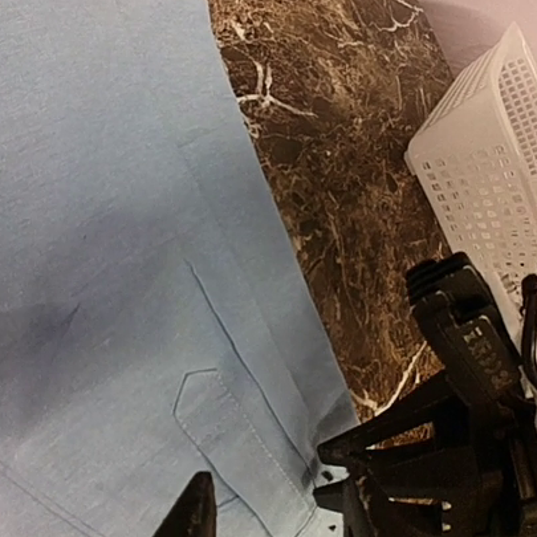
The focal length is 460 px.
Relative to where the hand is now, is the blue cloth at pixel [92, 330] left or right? left
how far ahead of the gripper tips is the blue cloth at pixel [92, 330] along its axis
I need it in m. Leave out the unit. 0.073
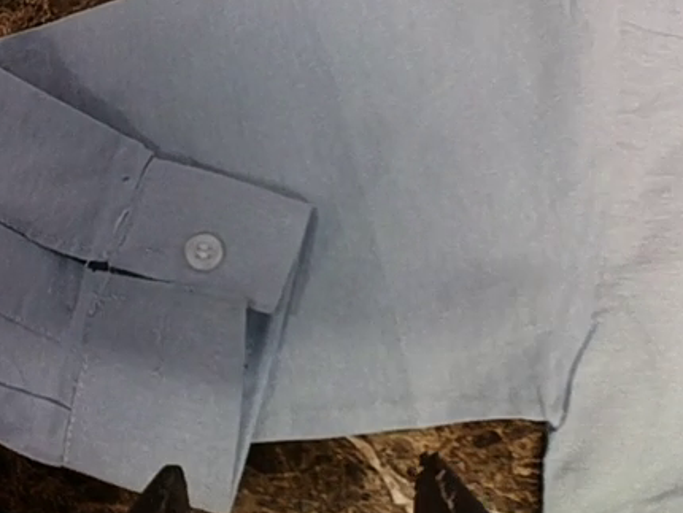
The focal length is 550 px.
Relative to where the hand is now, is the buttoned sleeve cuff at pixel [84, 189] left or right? left
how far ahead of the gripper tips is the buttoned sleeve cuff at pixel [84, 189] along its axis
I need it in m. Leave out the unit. 0.098
